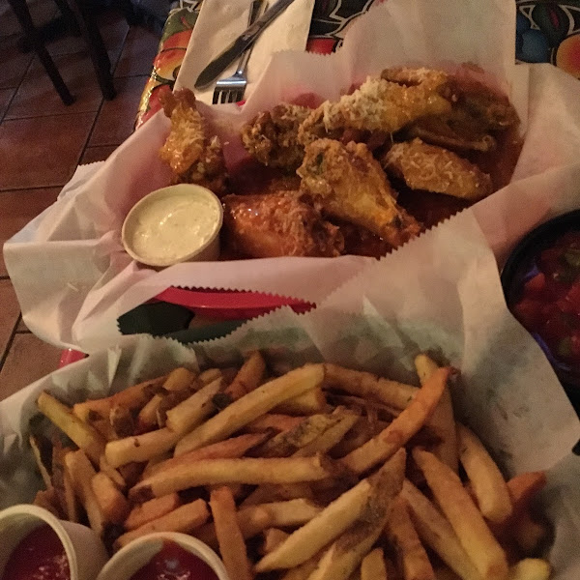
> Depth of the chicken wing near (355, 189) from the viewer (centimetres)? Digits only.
56.9
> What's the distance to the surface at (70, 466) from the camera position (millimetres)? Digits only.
505
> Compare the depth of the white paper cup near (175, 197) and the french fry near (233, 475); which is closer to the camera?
french fry
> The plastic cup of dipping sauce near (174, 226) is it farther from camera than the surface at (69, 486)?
yes
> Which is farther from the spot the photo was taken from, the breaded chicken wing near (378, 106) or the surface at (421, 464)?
breaded chicken wing near (378, 106)
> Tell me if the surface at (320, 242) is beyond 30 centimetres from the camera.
yes
